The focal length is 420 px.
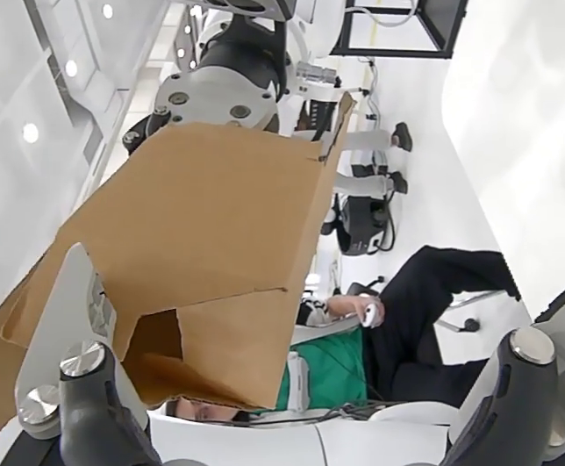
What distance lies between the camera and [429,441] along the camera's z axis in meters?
0.426

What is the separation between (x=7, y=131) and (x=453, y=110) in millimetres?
4414

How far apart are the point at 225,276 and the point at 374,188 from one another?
3.024 m

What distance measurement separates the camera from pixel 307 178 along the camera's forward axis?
174 millimetres

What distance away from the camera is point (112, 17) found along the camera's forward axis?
5021mm

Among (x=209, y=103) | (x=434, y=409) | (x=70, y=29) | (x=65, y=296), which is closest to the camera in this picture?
(x=65, y=296)

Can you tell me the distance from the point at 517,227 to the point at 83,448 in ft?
1.383

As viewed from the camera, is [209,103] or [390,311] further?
[390,311]

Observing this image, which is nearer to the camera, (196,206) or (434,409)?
(196,206)

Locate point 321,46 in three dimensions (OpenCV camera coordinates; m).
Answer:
(0.026, -0.143, 0.313)

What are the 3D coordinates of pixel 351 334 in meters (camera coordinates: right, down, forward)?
(0.194, 0.304, 1.264)

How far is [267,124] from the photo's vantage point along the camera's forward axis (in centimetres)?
24.9

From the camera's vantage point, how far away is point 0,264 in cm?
403.6

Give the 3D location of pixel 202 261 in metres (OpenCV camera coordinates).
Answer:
(-0.028, 0.009, 0.148)

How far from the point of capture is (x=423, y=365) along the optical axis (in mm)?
1181

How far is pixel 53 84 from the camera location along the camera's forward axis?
4394 mm

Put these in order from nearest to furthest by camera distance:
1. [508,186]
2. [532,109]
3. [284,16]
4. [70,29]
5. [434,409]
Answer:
[284,16] < [532,109] < [508,186] < [434,409] < [70,29]

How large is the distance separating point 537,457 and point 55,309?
4.21 inches

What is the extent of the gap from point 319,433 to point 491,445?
0.434m

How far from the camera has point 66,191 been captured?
474.7cm

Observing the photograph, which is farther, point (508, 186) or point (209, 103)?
point (508, 186)

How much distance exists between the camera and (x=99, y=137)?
5.170 metres

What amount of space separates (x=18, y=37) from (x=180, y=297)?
4792 millimetres
